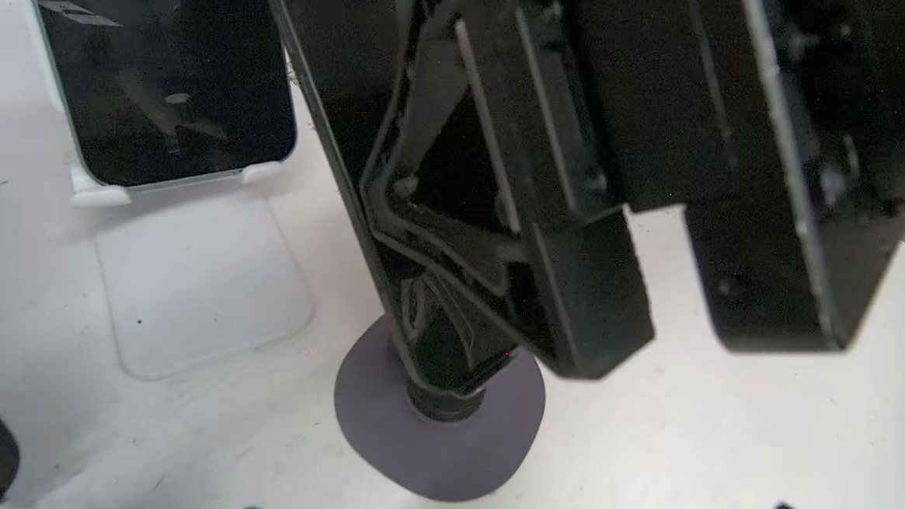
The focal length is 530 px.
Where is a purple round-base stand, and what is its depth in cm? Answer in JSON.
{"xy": [456, 460], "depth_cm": 19.8}
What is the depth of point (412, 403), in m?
0.207
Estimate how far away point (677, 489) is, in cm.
21.5
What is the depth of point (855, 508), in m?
0.231
